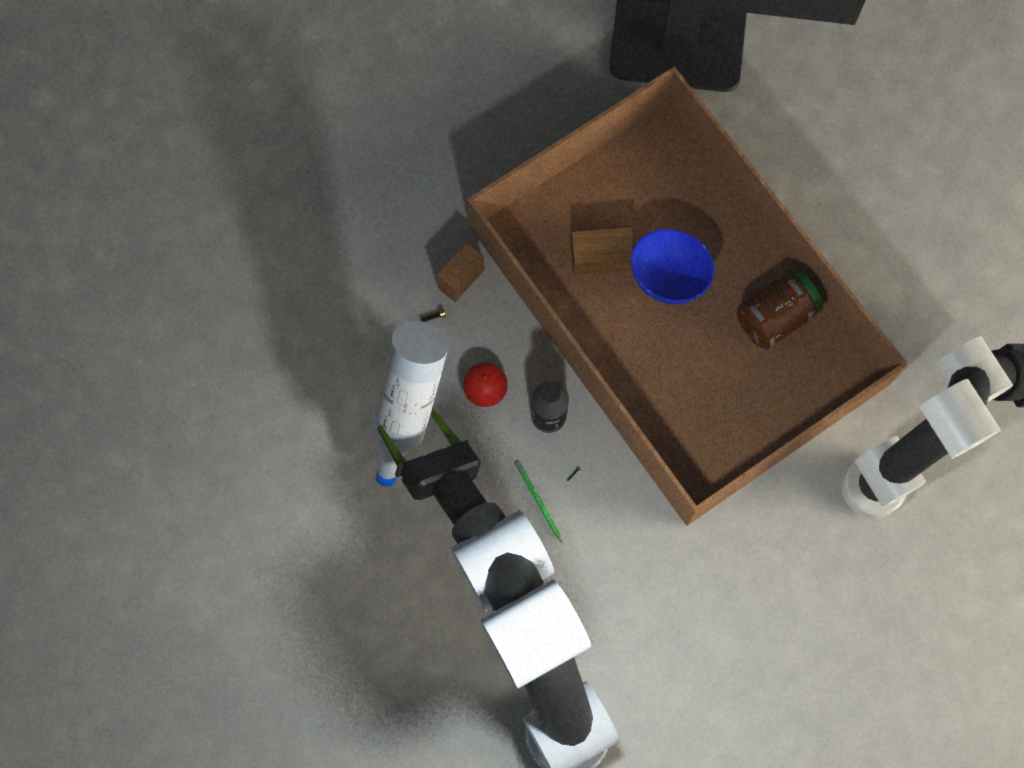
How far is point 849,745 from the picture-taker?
93.00 inches

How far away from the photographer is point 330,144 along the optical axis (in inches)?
102.97

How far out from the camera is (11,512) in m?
2.451

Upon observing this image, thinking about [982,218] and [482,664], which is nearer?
[482,664]

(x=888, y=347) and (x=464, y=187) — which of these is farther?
(x=464, y=187)

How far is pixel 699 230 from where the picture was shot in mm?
2574

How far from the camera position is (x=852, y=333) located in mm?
2504

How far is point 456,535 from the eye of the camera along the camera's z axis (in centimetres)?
209.0

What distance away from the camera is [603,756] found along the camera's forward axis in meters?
2.325

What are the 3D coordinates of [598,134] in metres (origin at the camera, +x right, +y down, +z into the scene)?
(0.140, -0.404, 2.559)

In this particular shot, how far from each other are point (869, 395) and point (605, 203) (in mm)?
527

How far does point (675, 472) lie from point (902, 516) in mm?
357

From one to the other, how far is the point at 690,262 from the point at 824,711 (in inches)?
28.55

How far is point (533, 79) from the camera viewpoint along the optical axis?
2648 mm

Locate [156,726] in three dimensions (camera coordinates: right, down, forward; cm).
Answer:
(-53.2, 51.2, 236.6)

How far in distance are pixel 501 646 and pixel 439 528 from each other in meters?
0.556

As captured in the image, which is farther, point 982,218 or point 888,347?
point 982,218
